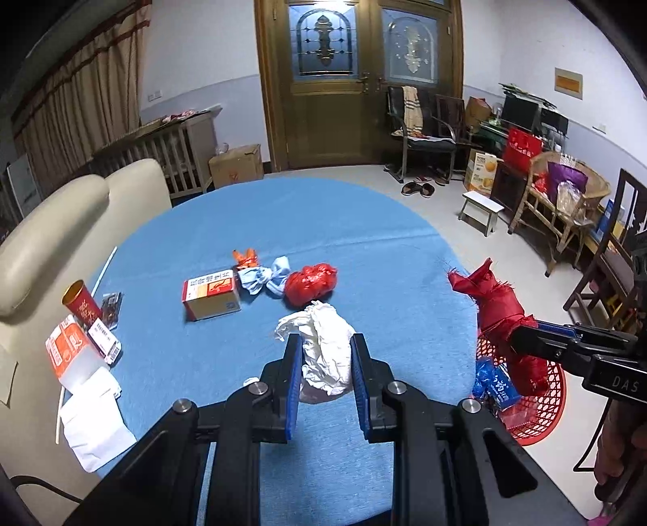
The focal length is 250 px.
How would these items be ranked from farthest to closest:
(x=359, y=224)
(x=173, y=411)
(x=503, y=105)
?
(x=503, y=105), (x=359, y=224), (x=173, y=411)

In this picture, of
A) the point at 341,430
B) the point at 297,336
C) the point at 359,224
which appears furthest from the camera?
the point at 359,224

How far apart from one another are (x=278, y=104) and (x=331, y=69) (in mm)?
661

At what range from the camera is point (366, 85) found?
196.1cm

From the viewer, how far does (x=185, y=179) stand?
71.11 inches

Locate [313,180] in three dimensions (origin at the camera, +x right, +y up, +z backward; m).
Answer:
(-0.027, 0.295, -0.708)

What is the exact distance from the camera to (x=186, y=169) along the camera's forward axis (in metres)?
1.738

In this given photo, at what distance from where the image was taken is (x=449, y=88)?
6.311 feet

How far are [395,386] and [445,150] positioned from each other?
95.89 inches

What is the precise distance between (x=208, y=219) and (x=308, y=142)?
87.66 inches

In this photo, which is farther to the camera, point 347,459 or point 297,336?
point 347,459

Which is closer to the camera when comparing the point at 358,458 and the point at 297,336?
the point at 297,336

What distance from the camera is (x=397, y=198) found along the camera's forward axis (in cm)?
192.6

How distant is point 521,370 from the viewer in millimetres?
124

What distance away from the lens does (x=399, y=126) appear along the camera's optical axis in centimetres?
203.1

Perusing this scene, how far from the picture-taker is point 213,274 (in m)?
0.349

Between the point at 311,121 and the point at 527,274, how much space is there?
2378mm

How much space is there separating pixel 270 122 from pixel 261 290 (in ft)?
7.827

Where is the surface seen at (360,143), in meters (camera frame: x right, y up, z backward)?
(0.417, 1.491, -2.435)

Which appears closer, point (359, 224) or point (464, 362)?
point (464, 362)

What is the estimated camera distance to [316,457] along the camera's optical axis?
208mm

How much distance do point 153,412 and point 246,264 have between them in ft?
0.907

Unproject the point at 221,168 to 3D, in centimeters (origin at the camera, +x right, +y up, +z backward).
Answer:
(-91.7, 99.1, -196.7)
